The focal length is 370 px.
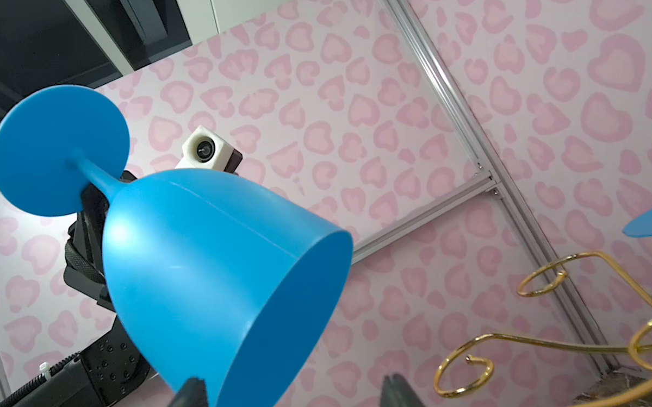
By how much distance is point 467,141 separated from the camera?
0.82 meters

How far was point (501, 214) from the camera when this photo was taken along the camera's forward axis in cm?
82.0

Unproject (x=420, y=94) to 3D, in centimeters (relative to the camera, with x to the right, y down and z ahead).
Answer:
(20.9, -23.2, 84.2)

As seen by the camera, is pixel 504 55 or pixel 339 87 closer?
pixel 504 55

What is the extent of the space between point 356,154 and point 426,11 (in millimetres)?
331

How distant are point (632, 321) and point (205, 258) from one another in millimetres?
830

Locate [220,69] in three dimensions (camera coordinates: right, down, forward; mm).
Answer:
(-240, -283, 790)

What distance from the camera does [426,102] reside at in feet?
2.75

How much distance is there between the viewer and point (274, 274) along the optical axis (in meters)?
0.11

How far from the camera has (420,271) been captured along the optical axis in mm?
779

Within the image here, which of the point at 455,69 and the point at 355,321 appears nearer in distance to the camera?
the point at 355,321

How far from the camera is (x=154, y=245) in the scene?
12.6cm

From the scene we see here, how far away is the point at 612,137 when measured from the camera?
1.913 ft

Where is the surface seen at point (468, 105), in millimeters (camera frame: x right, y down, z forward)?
(303, -200, 817)

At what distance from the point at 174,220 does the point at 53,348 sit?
28.95 inches

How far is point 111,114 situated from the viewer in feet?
0.68

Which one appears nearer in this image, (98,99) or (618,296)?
(98,99)

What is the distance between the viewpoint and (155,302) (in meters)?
0.12

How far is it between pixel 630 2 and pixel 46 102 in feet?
2.10

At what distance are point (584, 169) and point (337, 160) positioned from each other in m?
0.43

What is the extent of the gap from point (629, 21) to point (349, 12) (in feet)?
1.72
